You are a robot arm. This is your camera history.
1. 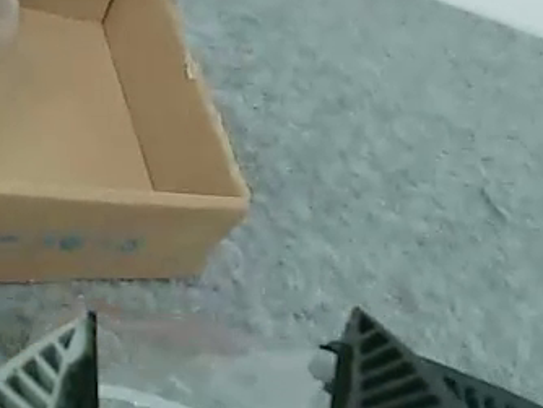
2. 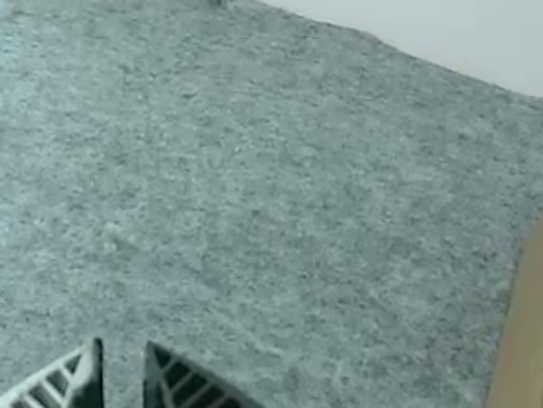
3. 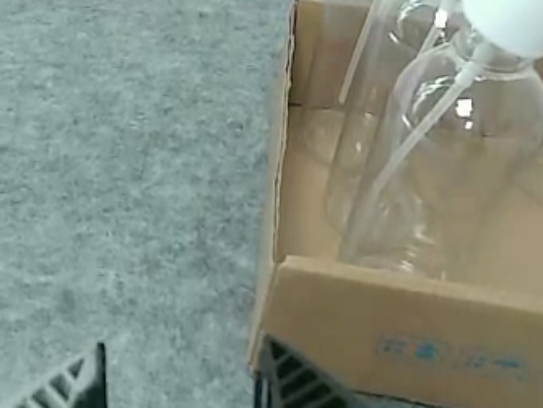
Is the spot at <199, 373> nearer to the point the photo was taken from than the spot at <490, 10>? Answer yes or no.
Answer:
No
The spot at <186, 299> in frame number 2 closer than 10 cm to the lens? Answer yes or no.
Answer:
No
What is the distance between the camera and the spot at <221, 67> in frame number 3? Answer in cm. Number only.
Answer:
40.7
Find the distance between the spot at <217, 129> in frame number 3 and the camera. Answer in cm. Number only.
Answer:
36.9
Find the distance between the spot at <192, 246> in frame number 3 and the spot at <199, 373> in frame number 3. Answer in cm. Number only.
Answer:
6.8
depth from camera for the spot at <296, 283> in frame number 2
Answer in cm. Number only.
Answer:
27.3
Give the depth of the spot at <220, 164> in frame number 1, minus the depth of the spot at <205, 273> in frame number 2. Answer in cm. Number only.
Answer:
8.8
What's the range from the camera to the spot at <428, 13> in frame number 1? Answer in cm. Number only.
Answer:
68.6
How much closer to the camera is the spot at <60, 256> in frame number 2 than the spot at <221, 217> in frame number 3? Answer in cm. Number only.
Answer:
7.9
